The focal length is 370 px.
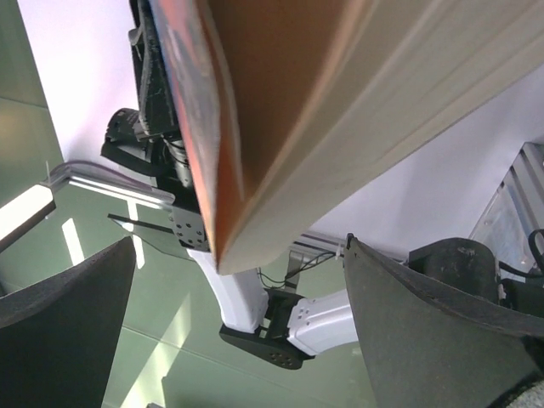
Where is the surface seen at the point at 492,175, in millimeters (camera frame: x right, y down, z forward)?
(357, -46, 622)

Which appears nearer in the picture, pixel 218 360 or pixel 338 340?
pixel 338 340

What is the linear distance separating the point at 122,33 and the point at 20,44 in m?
0.495

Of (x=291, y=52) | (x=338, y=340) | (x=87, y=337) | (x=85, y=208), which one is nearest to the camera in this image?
(x=291, y=52)

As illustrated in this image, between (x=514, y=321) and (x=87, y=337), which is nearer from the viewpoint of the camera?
(x=514, y=321)

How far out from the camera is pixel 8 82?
1.003 meters

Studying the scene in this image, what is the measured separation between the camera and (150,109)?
224 mm

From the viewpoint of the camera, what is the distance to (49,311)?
7.8cm

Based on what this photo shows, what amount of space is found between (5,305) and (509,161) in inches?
26.96

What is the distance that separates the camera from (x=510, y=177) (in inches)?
23.37

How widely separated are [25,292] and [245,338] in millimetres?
460

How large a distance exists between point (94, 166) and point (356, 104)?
90.1 centimetres

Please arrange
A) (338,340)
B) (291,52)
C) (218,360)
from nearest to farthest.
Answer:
1. (291,52)
2. (338,340)
3. (218,360)

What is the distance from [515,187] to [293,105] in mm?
603

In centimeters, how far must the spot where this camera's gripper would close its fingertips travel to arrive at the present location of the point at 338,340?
37.5

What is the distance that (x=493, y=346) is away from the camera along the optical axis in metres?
0.064

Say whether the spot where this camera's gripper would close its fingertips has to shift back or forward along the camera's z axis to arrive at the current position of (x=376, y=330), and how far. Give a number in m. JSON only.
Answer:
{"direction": "back", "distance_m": 0.034}

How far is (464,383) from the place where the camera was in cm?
7.2

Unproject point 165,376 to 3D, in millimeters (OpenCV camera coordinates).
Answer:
(-542, 878, 1812)

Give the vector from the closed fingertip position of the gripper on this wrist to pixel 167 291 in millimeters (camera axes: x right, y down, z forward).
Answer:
(-391, 324, 1243)

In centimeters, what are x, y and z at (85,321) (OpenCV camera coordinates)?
(-5.1, 3.2, 9.6)

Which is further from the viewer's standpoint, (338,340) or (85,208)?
(85,208)

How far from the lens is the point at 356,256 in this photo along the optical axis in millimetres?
134

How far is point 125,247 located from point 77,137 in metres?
0.816

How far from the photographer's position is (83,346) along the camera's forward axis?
0.095m

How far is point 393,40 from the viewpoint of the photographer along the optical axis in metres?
0.065

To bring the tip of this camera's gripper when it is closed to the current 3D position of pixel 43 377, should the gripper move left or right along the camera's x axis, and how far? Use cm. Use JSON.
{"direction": "left", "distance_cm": 3.6}
